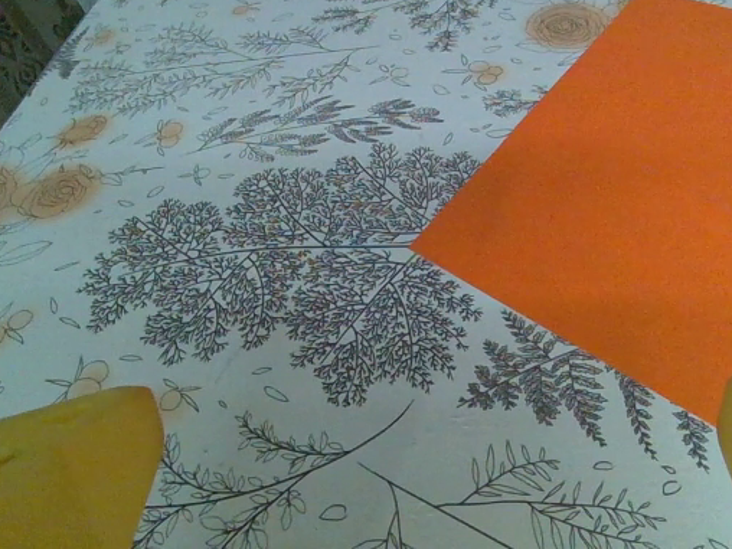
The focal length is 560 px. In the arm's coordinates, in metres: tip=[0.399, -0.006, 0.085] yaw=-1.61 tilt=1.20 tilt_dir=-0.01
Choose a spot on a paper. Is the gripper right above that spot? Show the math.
Paper: pixel (676, 213)
Going straight down, the gripper lands at: (463, 515)
Error right in the image ≈ 0.079 m
Error up in the image ≈ 0.092 m
Image right, in the arm's axes = (cos(yaw), sin(yaw)) = (cos(-1.61), sin(-1.61)) = (-0.039, -0.999)
Image up, in the arm's axes = (-sin(yaw), cos(yaw)) = (0.999, -0.039)
Move = error right × image right + error up × image up = 0.079 × (-0.039, -0.999) + 0.092 × (0.999, -0.039) = (0.089, -0.083) m
New position = tip + move = (0.399, -0.006) + (0.089, -0.083) = (0.488, -0.089) m
Length of the move = √(0.089² + (-0.083)²) = 0.122 m
Lined up (within 0.02 m)? 0.122 ≥ 0.02, so no
